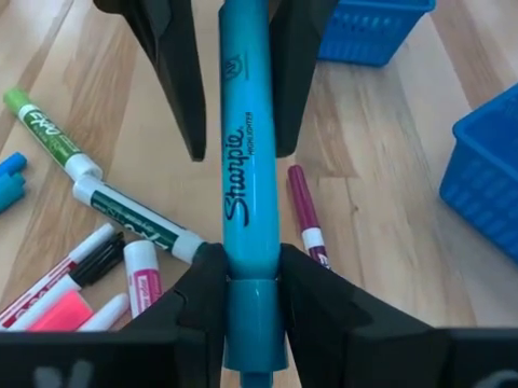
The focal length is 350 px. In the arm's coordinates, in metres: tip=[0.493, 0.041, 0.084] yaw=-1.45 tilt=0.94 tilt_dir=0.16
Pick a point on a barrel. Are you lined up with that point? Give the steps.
Barrel: at (248, 268)
Spot straight below the gripper: (252, 255)
Gap right in the picture ≈ -0.001 m
Gap up in the picture ≈ -0.009 m
Picture right, in the arm's axes = (cos(yaw), sin(yaw)) = (cos(-1.45), sin(-1.45)) = (0.121, -0.993)
Picture up, in the arm's axes = (-sin(yaw), cos(yaw)) = (0.993, 0.121)
Move = gap right × picture right + gap up × picture up = -0.001 × (0.121, -0.993) + (-0.009) × (0.993, 0.121) = (-0.009, 0.000) m
Goal = tip + move = (0.493, 0.041) + (-0.009, 0.000) = (0.484, 0.041) m
Length of the move = √((-0.009)² + 0.000²) = 0.009 m
Lined up (within 0.02 m)? 0.009 < 0.02, so yes
